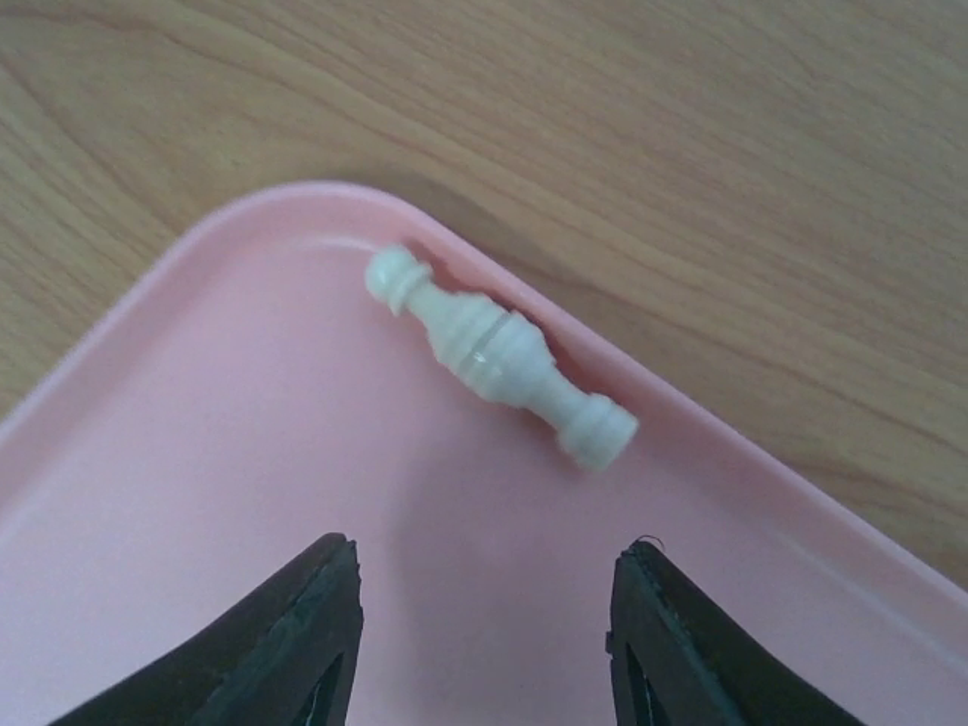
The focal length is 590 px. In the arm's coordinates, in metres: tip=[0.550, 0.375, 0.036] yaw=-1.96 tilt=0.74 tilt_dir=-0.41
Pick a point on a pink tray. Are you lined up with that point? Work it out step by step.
Pink tray: at (250, 409)
Spot straight below the gripper: (489, 567)
Error right in the image ≈ -0.048 m
Error up in the image ≈ 0.029 m
Image right, in the arm's axes = (cos(yaw), sin(yaw)) = (cos(-1.96), sin(-1.96)) = (-0.379, -0.925)
Image up, in the arm's axes = (-sin(yaw), cos(yaw)) = (0.925, -0.379)
Move = error right * image right + error up * image up = -0.048 * (-0.379, -0.925) + 0.029 * (0.925, -0.379) = (0.045, 0.033) m
Target = tip + move = (0.550, 0.375) + (0.045, 0.033) = (0.595, 0.408) m
Length of the move = sqrt(0.045^2 + 0.033^2) = 0.056 m
Lined up (within 0.02 m)? 0.056 >= 0.02, so no
